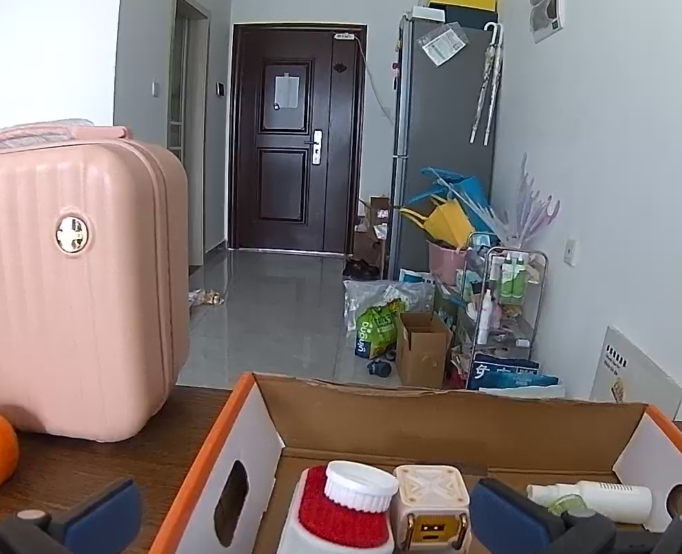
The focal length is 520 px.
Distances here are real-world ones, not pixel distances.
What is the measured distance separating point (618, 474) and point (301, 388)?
0.275 meters

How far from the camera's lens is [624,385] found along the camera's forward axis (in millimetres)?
1178

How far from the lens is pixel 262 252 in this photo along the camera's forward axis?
466.6 centimetres

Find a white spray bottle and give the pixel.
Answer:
(603, 497)

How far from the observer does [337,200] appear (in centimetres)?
457.2

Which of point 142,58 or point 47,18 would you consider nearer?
point 47,18

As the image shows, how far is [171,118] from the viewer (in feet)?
11.009

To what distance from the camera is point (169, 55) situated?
9.845 feet

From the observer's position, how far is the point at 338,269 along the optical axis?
13.824 ft

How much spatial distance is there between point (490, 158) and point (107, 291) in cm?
274.8

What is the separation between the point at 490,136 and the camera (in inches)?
108.55

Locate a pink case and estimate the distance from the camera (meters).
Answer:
(28, 291), 0.321 meters

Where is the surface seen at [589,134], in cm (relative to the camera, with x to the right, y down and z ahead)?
(83.1, -50.5, 155.2)

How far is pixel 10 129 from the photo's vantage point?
0.378 m

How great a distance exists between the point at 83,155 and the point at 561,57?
6.380 ft

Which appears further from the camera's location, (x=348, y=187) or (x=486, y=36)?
(x=348, y=187)

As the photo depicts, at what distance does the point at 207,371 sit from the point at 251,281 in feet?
4.905

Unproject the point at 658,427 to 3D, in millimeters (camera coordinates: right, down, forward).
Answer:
(249, 105, 332)

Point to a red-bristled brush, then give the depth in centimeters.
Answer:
[345,518], 23.4 centimeters

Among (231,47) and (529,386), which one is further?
(231,47)

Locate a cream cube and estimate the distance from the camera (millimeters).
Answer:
(431, 511), 247 millimeters

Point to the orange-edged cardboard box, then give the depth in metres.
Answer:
(200,484), 0.239 metres
